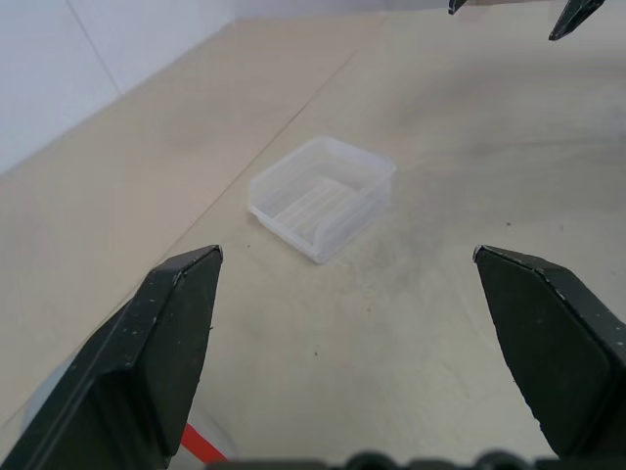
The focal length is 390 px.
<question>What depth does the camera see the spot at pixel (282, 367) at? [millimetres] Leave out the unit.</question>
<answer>255</answer>
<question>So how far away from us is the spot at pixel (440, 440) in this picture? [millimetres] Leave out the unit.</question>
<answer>207</answer>
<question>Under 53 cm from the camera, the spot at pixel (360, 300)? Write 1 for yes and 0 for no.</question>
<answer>1</answer>
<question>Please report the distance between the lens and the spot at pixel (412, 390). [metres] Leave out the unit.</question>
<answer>0.230</answer>
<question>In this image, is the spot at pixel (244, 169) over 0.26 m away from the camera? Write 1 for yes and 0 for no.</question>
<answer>1</answer>
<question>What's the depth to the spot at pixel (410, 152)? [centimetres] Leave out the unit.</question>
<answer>39.5</answer>
